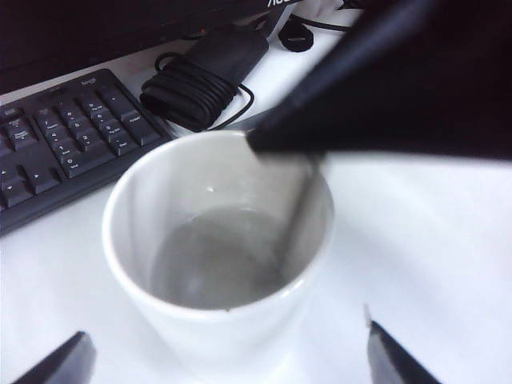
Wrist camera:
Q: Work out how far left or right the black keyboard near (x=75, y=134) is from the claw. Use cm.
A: 14.6 centimetres left
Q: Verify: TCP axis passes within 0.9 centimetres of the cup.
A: nope
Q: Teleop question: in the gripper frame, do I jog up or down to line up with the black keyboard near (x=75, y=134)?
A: down
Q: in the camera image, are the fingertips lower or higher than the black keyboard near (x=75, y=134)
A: lower
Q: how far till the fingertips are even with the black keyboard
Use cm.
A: 21.9 centimetres
